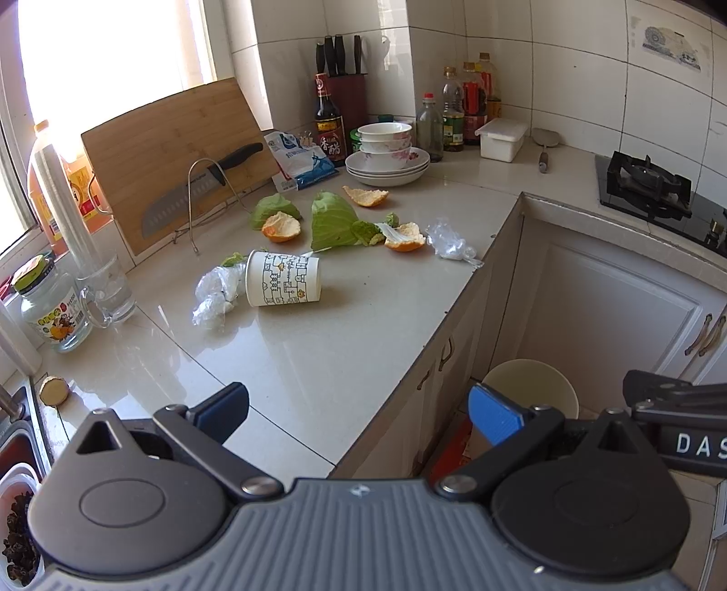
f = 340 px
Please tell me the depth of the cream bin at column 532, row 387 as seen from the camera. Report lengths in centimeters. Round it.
77 cm.

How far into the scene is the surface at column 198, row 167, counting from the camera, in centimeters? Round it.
54 cm.

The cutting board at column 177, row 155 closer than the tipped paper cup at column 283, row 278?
No.

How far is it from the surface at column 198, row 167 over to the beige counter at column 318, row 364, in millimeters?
451 mm.

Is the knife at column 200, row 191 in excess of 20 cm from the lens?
Yes.

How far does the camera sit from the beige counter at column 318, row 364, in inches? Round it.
14 in.

